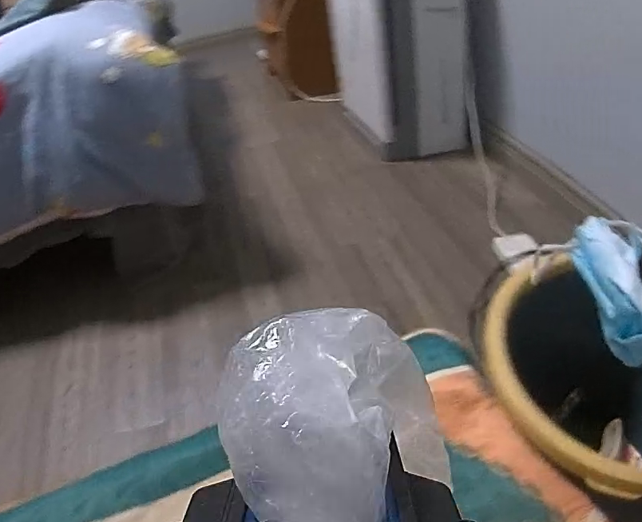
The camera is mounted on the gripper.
How much further from the camera does point (x=315, y=5) appear to be than point (x=615, y=468) (meters)?

Looks like 1.254 meters.

Which of point (x=5, y=153) and point (x=429, y=121) is at the front, depth-wise?

Point (x=5, y=153) is nearer the lens.

Report the depth value at point (x=10, y=116). Use meters.

Approximately 0.699 meters.

